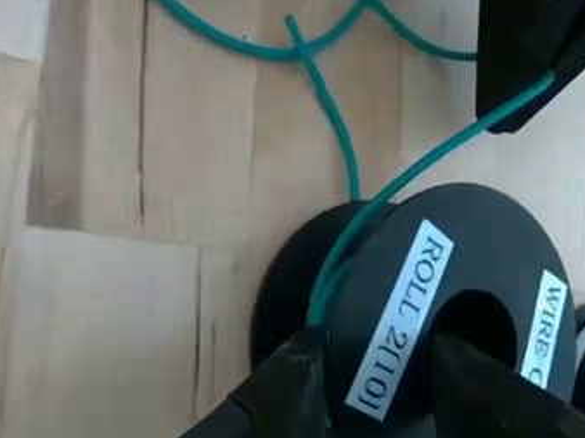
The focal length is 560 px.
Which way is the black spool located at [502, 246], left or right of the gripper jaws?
right
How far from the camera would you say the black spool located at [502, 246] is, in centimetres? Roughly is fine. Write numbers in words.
twelve centimetres
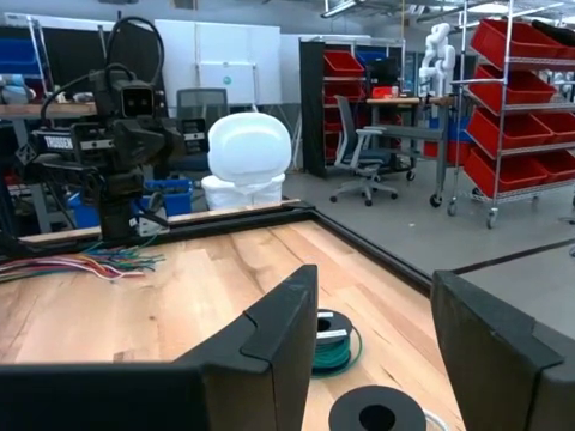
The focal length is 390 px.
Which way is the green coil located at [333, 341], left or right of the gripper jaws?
left
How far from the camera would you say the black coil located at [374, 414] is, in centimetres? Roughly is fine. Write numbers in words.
twenty-eight centimetres
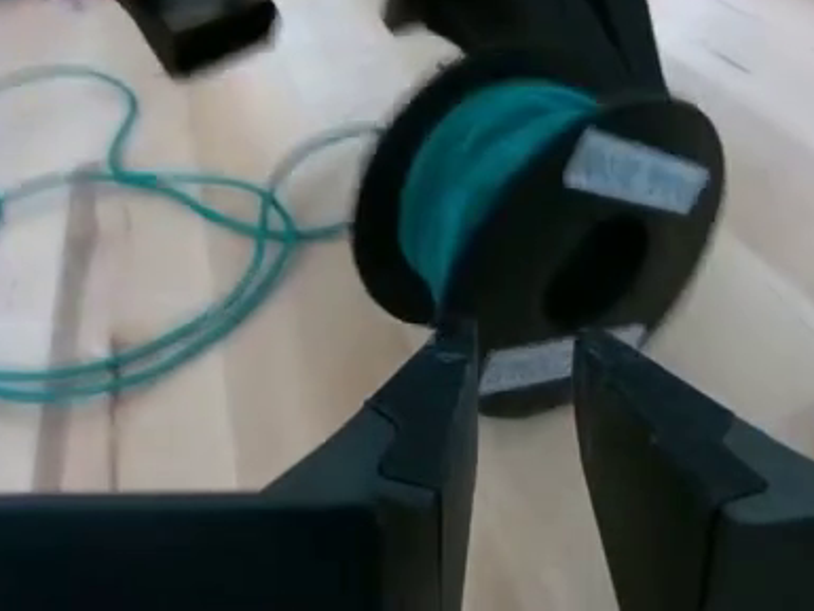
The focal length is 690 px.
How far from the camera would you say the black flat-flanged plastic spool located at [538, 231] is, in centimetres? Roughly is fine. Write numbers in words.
twelve centimetres
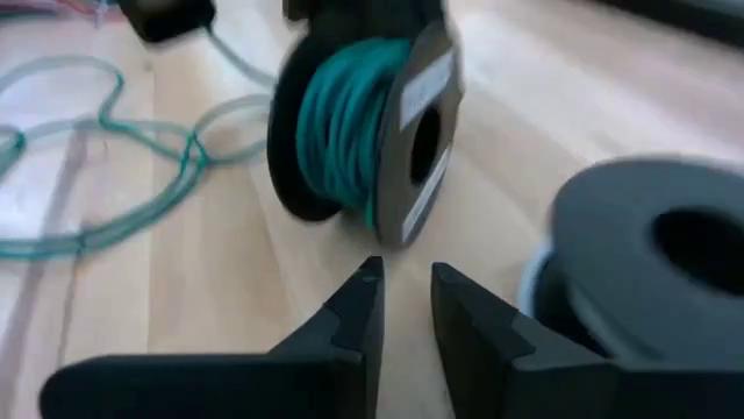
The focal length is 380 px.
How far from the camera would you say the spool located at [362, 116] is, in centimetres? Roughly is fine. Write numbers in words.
ten centimetres
